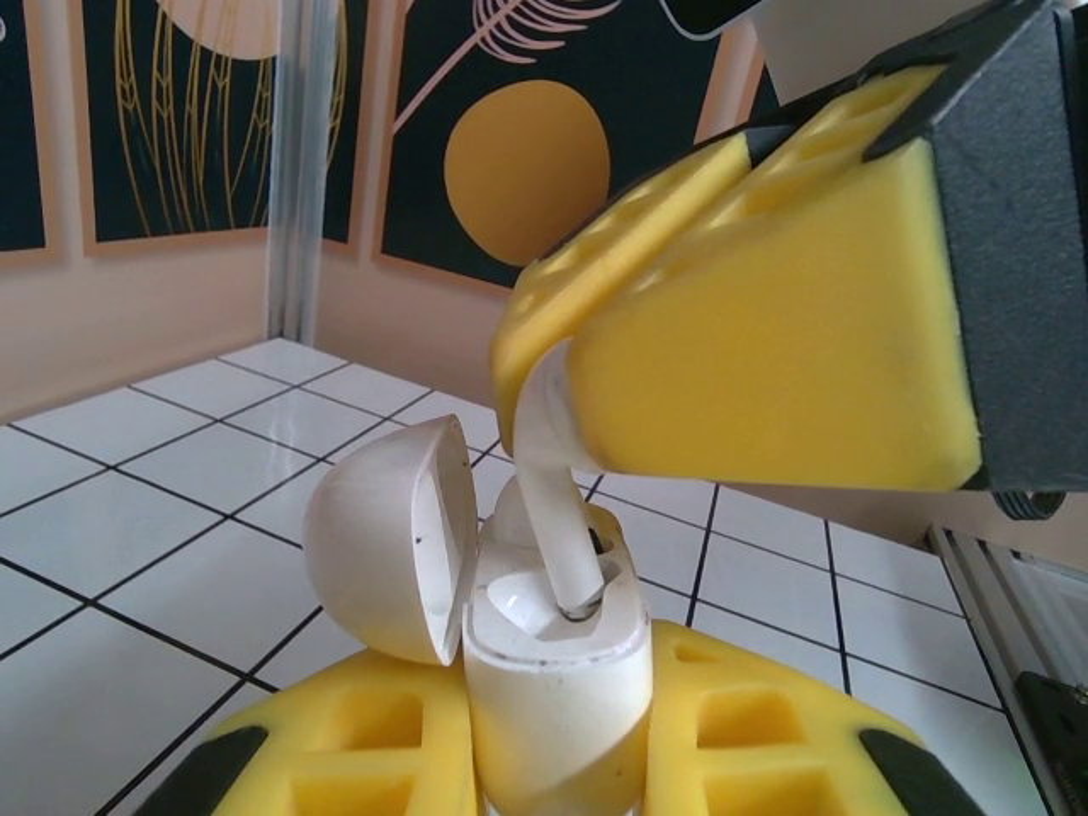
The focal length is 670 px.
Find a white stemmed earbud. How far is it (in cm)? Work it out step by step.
Position in the image: (541, 461)
Edges: (531, 374), (594, 602)
Size in the image = √((594 − 531)² + (602 − 374)²) = 237 px
Real size ≈ 2.6 cm
Distance from the camera = focal length × real size / size in the image = 670 × 2.6 / 237 = 7.4 cm
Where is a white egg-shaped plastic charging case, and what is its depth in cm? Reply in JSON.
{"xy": [558, 672], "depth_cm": 6.2}
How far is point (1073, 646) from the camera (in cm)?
49.6
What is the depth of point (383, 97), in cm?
69.7
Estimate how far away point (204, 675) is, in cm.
32.2
